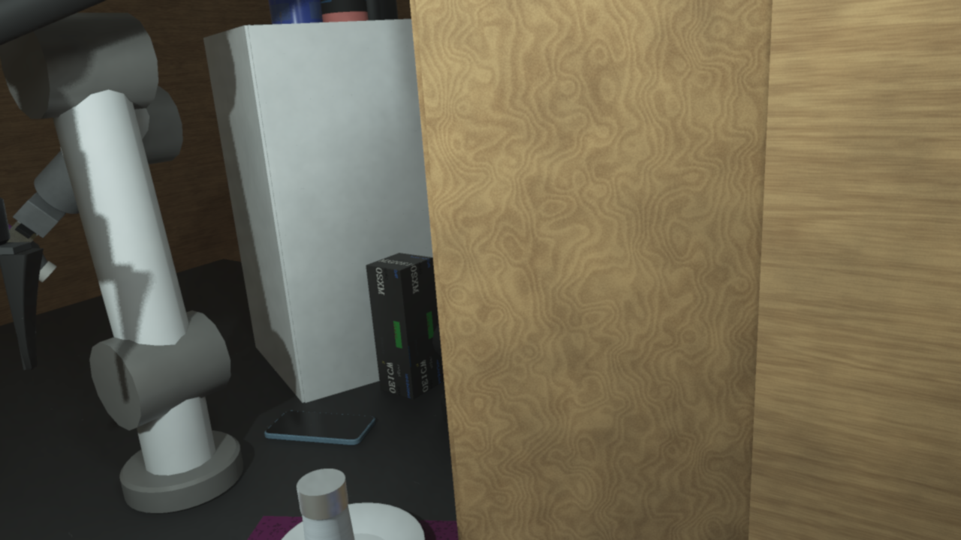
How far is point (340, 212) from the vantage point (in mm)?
1045

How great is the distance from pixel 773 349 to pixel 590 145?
0.172m

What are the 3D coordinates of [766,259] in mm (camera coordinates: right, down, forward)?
(174, -7, 436)

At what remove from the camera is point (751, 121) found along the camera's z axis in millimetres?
424

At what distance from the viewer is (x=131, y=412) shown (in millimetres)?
797

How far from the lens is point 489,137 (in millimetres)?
432

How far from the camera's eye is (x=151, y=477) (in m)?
0.842

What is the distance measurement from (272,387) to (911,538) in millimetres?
924

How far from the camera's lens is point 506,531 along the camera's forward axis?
51.2cm

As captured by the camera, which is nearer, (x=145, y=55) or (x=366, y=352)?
(x=145, y=55)

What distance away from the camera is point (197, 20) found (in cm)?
334.9

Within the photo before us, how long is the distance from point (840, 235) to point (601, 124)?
0.150 meters

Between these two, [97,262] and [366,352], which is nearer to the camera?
[97,262]

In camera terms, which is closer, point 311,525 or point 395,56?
point 311,525

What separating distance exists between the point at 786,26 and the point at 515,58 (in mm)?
150

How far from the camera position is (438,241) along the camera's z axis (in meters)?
0.452

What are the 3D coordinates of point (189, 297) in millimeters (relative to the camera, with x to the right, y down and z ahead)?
(-663, 62, 1639)
